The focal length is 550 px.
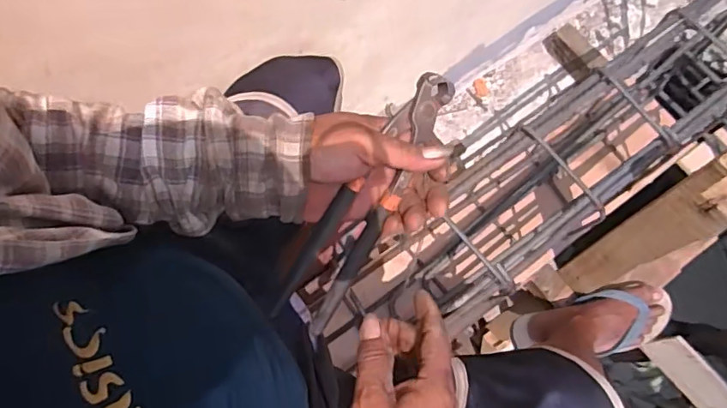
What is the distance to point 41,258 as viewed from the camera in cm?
24.6

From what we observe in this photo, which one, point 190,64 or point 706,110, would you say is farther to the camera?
point 706,110

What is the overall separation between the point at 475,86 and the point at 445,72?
0.151 meters

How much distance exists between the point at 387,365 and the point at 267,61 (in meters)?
0.421

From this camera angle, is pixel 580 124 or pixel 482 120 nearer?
pixel 580 124

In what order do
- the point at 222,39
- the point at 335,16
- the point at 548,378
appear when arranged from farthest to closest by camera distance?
the point at 335,16 > the point at 222,39 > the point at 548,378

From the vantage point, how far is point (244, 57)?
2.099ft

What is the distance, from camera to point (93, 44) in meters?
0.492

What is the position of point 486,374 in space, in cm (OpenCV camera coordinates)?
(11.8, 16.3, 52.6)

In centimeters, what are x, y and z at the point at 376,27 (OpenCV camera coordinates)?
(1.8, -24.6, 76.4)

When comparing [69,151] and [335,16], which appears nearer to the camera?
[69,151]

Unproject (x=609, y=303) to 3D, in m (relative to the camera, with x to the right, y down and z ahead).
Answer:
(0.416, 0.169, 0.929)

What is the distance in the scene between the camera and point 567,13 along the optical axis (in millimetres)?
1212

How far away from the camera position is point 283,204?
396 millimetres

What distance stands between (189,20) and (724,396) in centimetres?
186.7

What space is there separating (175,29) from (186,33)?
0.015 meters

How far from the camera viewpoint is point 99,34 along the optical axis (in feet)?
1.611

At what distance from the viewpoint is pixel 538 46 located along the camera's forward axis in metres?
1.232

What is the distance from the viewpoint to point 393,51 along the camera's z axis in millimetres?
831

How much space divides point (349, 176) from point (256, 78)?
32.4 centimetres

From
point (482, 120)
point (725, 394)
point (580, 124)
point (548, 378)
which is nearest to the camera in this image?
point (548, 378)

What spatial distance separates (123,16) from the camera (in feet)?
1.617

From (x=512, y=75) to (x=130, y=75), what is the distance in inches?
34.38
